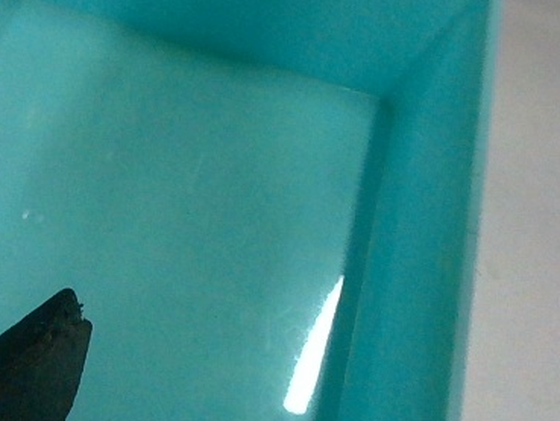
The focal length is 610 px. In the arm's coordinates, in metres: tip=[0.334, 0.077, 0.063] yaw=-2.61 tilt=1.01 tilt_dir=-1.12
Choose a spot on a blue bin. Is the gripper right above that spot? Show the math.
Blue bin: at (178, 93)
Where the gripper would land: (254, 413)
Offset right in the image ≈ -0.044 m
Offset up in the image ≈ 0.144 m
Image right, in the arm's axes = (cos(yaw), sin(yaw)) = (cos(-2.61), sin(-2.61)) = (-0.862, -0.507)
Image up, in the arm's axes = (-sin(yaw), cos(yaw)) = (0.507, -0.862)
Move = offset right × image right + offset up × image up = -0.044 × (-0.862, -0.507) + 0.144 × (0.507, -0.862) = (0.111, -0.102) m
Goal = tip + move = (0.334, 0.077) + (0.111, -0.102) = (0.445, -0.025) m
Distance to move = √(0.111² + (-0.102)²) = 0.151 m
Lined up (within 0.02 m)? 0.151 ≥ 0.02, so no
